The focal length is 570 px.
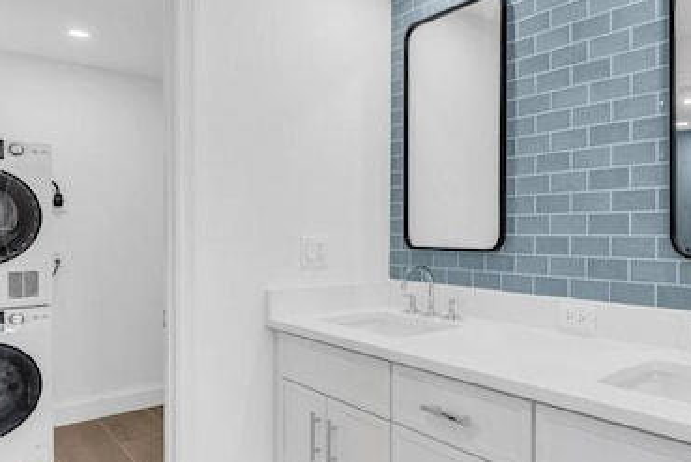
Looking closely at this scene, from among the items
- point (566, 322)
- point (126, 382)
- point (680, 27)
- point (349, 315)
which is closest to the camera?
point (680, 27)

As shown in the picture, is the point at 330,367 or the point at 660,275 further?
the point at 330,367

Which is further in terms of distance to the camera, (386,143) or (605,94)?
(386,143)

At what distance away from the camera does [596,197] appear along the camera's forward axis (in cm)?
177

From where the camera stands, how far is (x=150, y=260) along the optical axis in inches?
170

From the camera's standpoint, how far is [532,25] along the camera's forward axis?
1983 mm

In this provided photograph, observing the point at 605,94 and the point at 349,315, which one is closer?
the point at 605,94

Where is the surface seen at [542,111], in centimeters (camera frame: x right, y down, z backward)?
(70, -42, -195)

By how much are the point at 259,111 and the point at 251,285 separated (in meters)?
0.66

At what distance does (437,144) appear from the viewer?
2.35 meters

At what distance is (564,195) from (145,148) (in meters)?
3.28

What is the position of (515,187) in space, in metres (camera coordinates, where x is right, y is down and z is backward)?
(0.64, -0.16, -2.05)

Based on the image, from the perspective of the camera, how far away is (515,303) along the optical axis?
203 cm

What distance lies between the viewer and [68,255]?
3975mm

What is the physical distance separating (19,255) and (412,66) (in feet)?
7.66

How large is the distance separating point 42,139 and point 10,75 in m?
0.41

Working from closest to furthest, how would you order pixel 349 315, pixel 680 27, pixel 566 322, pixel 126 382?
pixel 680 27 < pixel 566 322 < pixel 349 315 < pixel 126 382

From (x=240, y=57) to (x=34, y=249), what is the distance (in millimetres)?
1881

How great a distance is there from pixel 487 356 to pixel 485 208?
0.77m

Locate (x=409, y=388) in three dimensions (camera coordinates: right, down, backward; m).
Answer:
(0.19, 0.45, -1.62)

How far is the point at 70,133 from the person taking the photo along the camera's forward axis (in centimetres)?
396

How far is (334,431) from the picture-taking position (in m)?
1.91

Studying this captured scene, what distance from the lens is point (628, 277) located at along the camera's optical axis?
1.68 m
